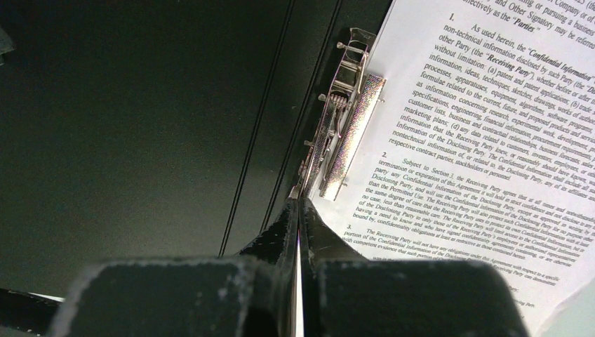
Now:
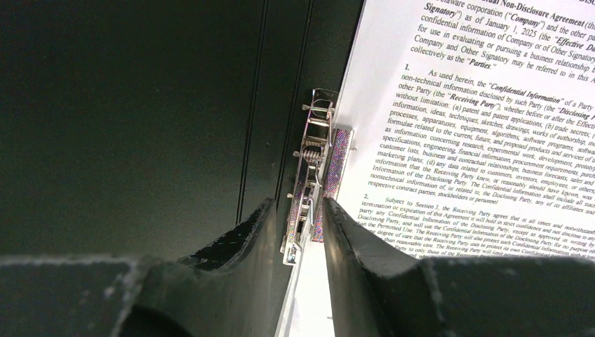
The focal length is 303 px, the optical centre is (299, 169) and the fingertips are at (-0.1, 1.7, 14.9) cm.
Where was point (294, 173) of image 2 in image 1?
[314, 119]
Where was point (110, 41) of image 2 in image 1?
out of view
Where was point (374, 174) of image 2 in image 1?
[396, 131]
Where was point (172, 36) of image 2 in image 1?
out of view
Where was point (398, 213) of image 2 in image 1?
[412, 177]
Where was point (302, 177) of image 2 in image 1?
[325, 123]
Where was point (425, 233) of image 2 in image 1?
[435, 202]
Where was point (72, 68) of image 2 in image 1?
out of view
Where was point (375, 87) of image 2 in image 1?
[415, 35]
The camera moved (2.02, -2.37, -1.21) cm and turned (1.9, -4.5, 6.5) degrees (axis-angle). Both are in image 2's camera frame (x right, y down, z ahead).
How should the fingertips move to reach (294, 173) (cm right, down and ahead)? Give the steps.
In image 1: (314, 119)
Lens distortion: small
Corrected for the turn = (314, 119) rotated by (-1.9, 4.5, -6.5) degrees = (333, 126)
Shift in y = 126 - 173 = -47 px
Pixels from centre = 126 - 169 = -43 px
Depth = (focal length × move down - pixels from centre × move ahead) / shift = (303 × (-2.37) - (-43) × (-1.21)) / (-47) = (-718.11 - 52.03) / (-47) = -770.14 / (-47) = 16.4 cm
Right of the camera = (x - centre x) × depth / focal length = (294 - 299) × 16.4 / 303 = -0.3 cm
Down from the camera = (y - centre y) × depth / focal length = (173 - 169) × 16.4 / 303 = 0.2 cm
From the fingertips = (right, down, depth) - fingertips = (-0.3, 0.2, 16.4) - (-0.1, 1.7, 14.9) = (-0.2, -1.5, 1.5) cm
Between the fingers? no
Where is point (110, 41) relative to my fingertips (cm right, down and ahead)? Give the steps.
In image 1: out of view, so can't triangulate
Depth ≈ 13.6 cm
Right of the camera ≈ -8.6 cm
Down from the camera ≈ -5.9 cm
From the fingertips = (right, down, depth) - fingertips = (-8.6, -5.9, 13.6) - (-0.1, 1.7, 14.9) = (-8.5, -7.6, -1.3) cm
Between the fingers? no
